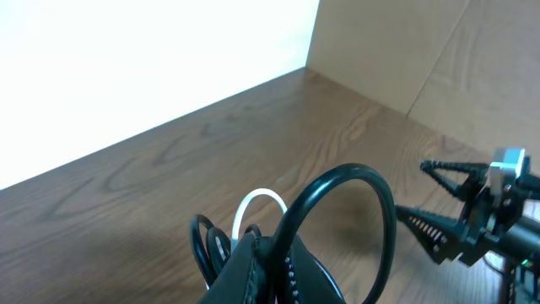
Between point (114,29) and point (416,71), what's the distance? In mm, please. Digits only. 775
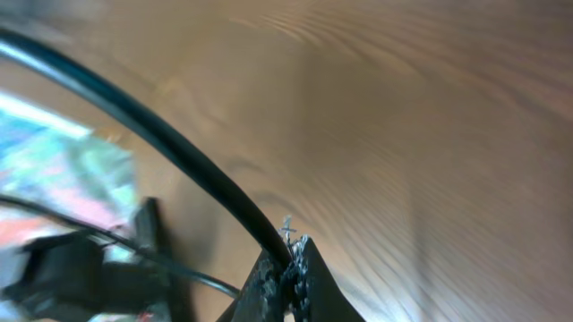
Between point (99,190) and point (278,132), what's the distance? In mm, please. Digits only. 743
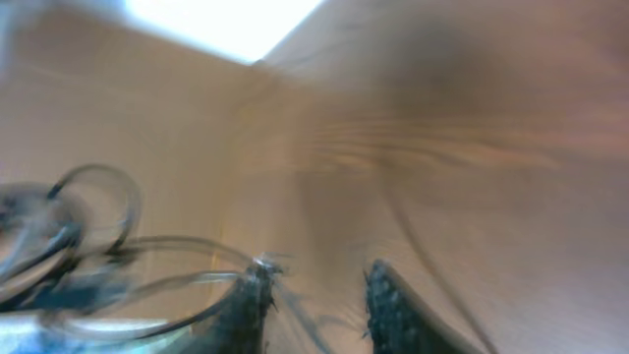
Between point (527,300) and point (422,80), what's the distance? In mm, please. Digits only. 211
